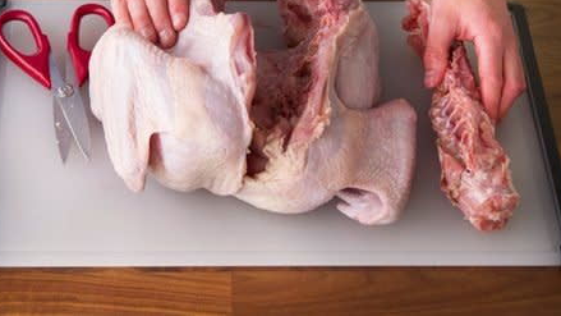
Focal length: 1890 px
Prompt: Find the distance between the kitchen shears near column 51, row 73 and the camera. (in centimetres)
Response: 175.9

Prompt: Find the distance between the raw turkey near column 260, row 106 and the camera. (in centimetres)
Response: 165.9

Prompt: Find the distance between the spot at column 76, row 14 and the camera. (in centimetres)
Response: 181.1

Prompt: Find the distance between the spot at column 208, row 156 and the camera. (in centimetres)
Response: 158.6

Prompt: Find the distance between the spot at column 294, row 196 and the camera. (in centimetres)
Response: 160.5

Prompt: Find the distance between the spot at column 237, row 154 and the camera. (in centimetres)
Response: 158.9

